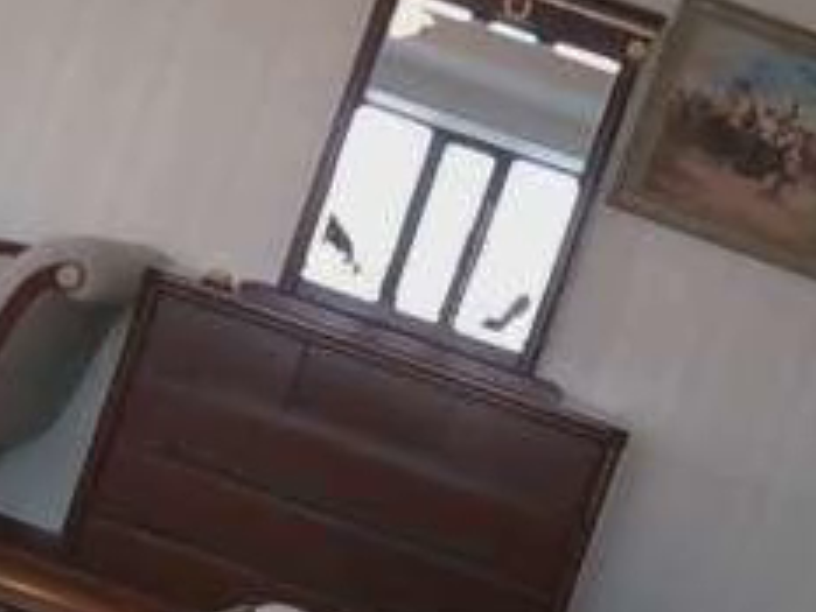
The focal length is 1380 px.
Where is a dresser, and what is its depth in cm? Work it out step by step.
Location: (288, 456)
Edges: (107, 408), (576, 571)
Apparent size = √((576 − 107)² + (571 − 408)²) = 497 px
True size ≈ 112.9 cm
Distance from the camera = focal length × true size ÷ apparent size = 1380 × 112.9 ÷ 497 = 313.5 cm
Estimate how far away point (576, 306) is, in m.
3.60
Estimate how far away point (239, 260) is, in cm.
358.8
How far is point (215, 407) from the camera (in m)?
3.13
